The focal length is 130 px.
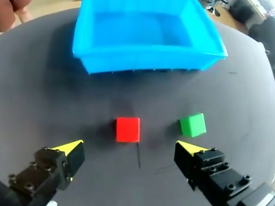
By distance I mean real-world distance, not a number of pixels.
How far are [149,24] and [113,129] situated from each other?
0.211 m

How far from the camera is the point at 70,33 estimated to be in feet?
0.659

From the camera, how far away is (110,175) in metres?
0.167

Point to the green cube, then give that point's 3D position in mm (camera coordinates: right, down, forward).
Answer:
(193, 125), at (82, 33, 169)

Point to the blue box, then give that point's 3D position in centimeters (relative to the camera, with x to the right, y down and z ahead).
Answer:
[92, 58], at (-5.5, -5.5, 14.5)

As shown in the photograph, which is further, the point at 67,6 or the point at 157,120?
the point at 67,6

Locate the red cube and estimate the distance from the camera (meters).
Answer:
[128, 129], 0.157 meters

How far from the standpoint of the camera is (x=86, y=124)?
177 millimetres

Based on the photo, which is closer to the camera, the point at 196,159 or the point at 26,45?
the point at 196,159

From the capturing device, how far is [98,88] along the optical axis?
0.189 meters

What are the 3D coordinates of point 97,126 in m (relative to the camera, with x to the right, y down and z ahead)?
(-0.058, 0.036, 0.179)

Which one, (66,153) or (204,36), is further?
(204,36)

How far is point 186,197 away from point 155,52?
249 mm

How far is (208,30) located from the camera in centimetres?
17.7

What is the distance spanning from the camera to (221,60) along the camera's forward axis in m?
0.243

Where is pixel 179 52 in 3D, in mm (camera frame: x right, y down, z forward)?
(54, -63, 145)

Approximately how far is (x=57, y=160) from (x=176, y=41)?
0.262 meters

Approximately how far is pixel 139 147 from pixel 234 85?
26.0cm

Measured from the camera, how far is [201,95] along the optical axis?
8.38 inches

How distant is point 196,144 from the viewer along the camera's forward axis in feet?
0.638
